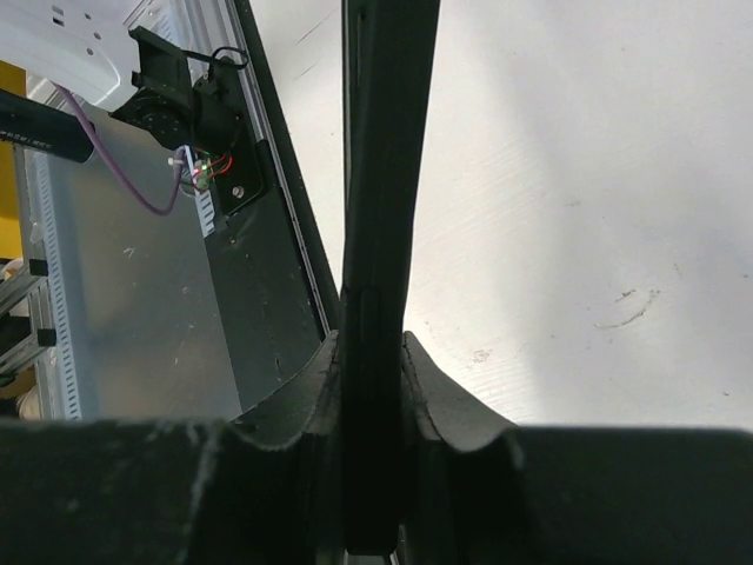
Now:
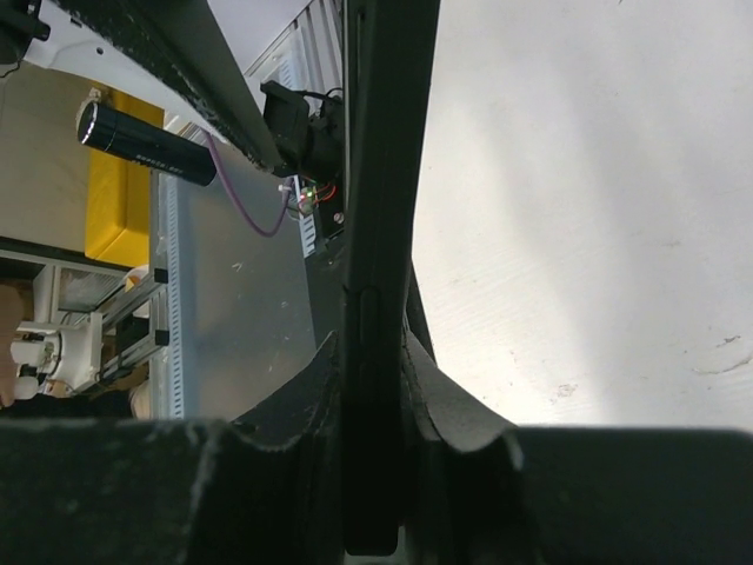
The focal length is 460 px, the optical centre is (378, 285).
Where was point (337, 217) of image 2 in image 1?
[236, 191]
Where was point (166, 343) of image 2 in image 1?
[53, 342]
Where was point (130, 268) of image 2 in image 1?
[8, 261]
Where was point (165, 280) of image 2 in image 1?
[44, 272]
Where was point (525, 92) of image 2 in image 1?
hidden
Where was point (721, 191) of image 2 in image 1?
[614, 150]
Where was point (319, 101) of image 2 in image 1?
[206, 64]
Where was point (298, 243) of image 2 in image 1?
[196, 221]
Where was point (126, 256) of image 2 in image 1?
[0, 246]
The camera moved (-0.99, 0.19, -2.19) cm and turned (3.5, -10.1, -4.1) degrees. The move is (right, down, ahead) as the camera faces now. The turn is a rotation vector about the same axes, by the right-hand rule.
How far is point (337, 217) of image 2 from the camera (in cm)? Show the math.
Same point in image 1: (236, 191)
Lens distortion: small
Corrected for the turn = (236, 191) rotated by (-3.5, 10.1, 4.1) degrees = (328, 216)
Parallax in x = 328 - 337 = -9 px, too small to triangulate
Estimated depth ≈ 57.2 cm
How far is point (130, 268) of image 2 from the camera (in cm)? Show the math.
Same point in image 1: (8, 261)
Lens distortion: small
Corrected for the turn = (8, 261) rotated by (-3.5, 10.1, 4.1) degrees = (128, 270)
Parallax in x = 128 - 130 = -2 px, too small to triangulate
Estimated depth ≈ 261.7 cm
